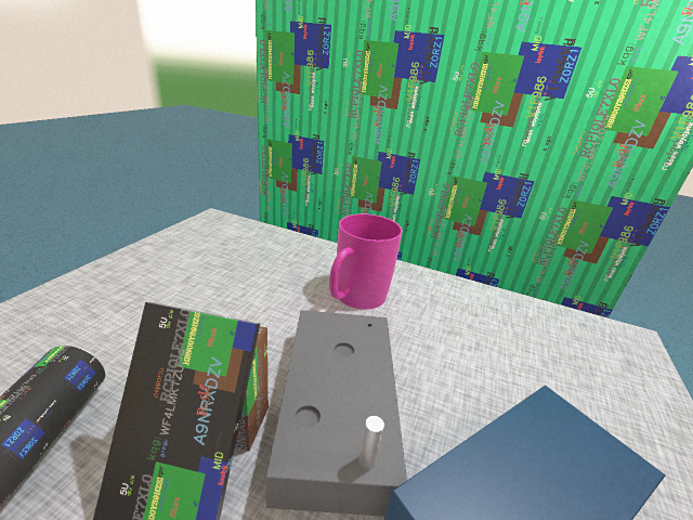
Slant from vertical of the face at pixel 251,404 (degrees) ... 0 degrees
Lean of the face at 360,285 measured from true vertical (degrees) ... 3 degrees
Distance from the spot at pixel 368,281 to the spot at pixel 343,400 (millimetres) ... 186 mm
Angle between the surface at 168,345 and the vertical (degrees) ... 36 degrees
